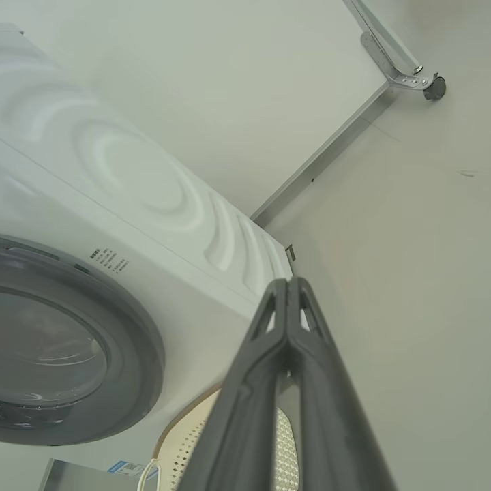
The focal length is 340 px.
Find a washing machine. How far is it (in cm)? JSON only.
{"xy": [66, 271], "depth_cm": 44.5}
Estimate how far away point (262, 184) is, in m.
1.162
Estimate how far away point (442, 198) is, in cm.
72.6
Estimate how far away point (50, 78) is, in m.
0.591
